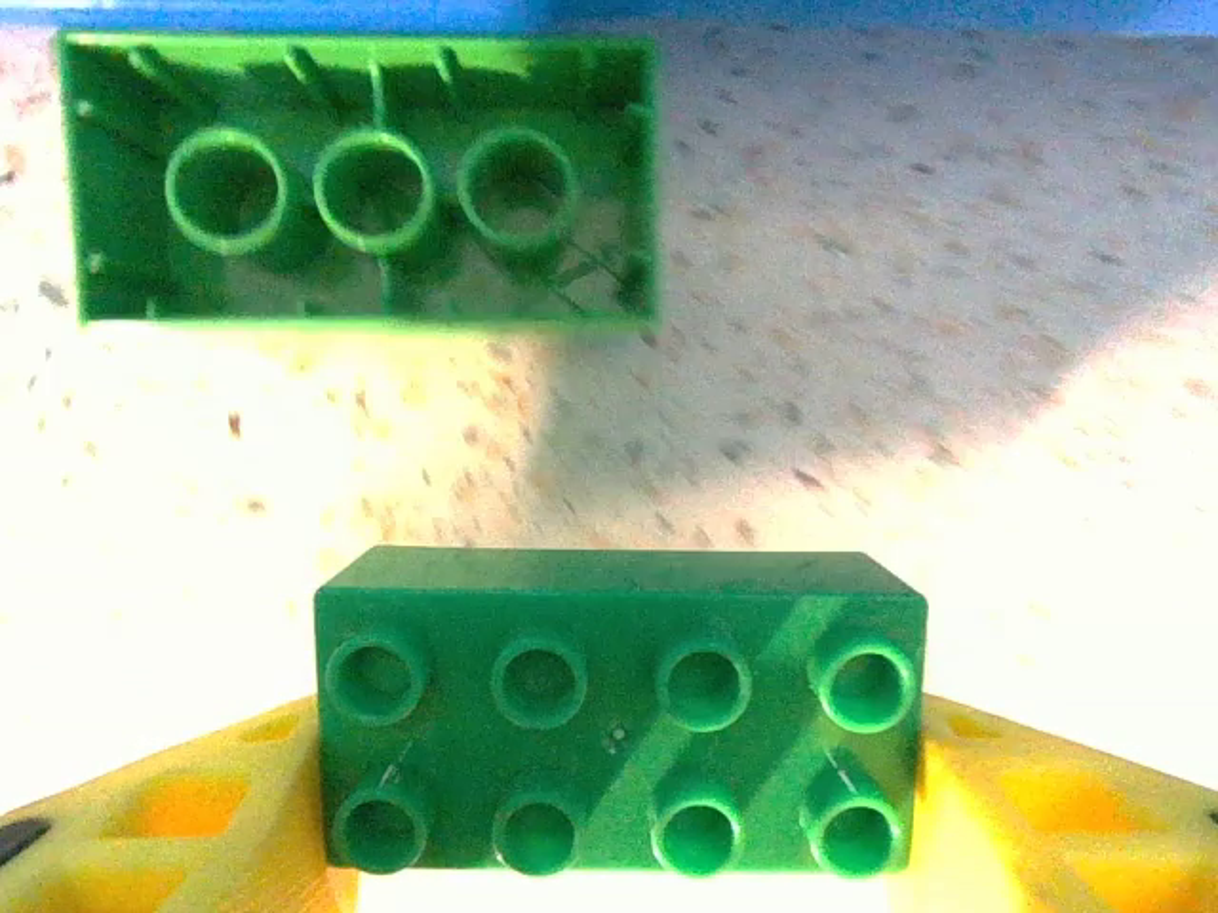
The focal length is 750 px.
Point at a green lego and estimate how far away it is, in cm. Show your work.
Pixel: (535, 712)
Opposite edges: (618, 867), (622, 551)
Span in pixels = sqrt((622 - 618)^2 + (867 - 551)^2) = 316 px
Actual span: about 3.4 cm
Depth = focal length * actual span / span in pixels = 750 * 3.4 / 316 = 8.1 cm
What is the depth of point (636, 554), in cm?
9.3
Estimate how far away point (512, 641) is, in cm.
7.3
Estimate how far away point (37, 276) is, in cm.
10.1
